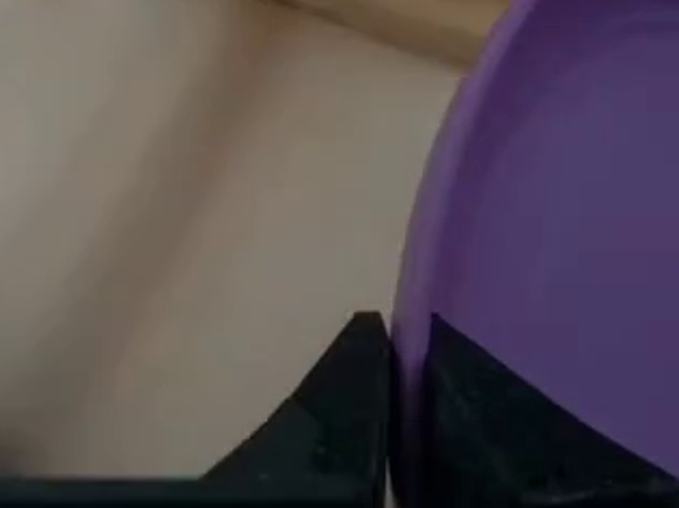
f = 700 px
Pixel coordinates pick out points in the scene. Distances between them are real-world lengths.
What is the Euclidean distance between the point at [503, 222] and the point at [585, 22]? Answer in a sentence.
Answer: Between the point at [503, 222] and the point at [585, 22], the distance is 4.3 centimetres.
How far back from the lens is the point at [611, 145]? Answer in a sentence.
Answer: The estimated depth of the point at [611, 145] from the camera is 13.6 centimetres.
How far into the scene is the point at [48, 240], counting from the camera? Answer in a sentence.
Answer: In this image, the depth of the point at [48, 240] is roughly 24.5 centimetres.
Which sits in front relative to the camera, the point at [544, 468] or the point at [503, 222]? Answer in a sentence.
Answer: Of the two, the point at [544, 468] and the point at [503, 222], the one nearest the camera is the point at [544, 468].
